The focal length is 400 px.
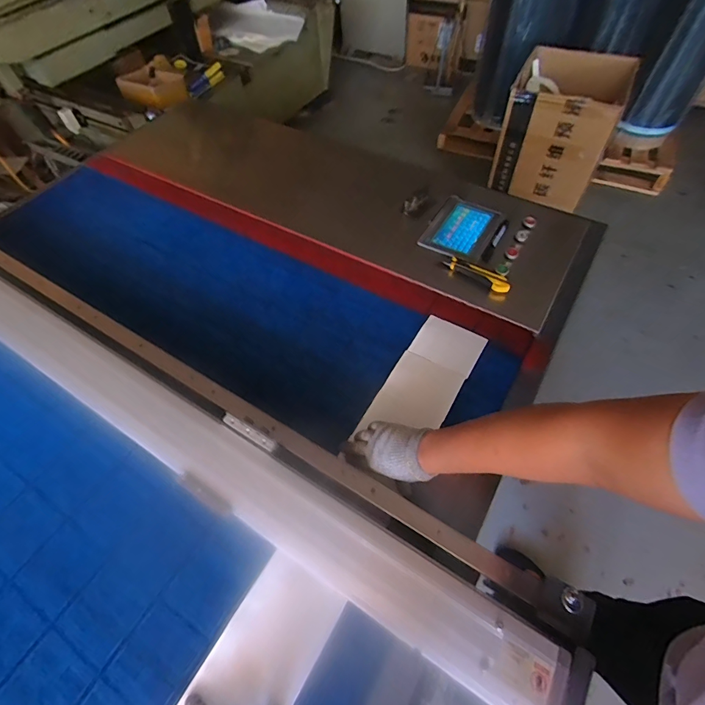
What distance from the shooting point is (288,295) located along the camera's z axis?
852mm

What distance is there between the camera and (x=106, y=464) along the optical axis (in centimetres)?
68.4

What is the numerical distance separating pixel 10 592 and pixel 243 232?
0.790 metres

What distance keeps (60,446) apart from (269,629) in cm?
47.8

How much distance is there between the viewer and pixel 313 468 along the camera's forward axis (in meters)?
0.561

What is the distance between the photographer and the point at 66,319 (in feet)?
2.380

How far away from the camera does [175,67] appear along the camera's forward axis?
216.1cm

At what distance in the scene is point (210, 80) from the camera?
6.841ft

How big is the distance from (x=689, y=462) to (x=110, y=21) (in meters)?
2.838

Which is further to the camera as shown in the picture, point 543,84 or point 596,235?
point 543,84

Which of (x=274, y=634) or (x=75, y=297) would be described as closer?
(x=274, y=634)

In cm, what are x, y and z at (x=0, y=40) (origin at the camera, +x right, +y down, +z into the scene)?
(-154.4, -137.0, 174.5)

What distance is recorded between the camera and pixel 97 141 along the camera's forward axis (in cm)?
210.3

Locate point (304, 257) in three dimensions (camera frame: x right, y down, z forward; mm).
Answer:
(-112, -219, 916)

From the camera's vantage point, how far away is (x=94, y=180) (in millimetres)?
1133

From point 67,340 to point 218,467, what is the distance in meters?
0.370

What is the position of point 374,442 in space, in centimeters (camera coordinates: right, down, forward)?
(3.2, 13.3, 58.7)

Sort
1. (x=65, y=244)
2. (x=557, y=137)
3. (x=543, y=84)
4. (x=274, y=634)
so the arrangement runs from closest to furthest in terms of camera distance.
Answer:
(x=274, y=634) < (x=65, y=244) < (x=557, y=137) < (x=543, y=84)

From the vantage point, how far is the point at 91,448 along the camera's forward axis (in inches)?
27.45

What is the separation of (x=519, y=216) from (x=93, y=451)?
3.406ft

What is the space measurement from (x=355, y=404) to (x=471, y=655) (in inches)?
15.99

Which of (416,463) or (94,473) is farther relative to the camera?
(94,473)

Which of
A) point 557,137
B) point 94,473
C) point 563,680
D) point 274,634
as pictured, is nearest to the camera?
point 563,680
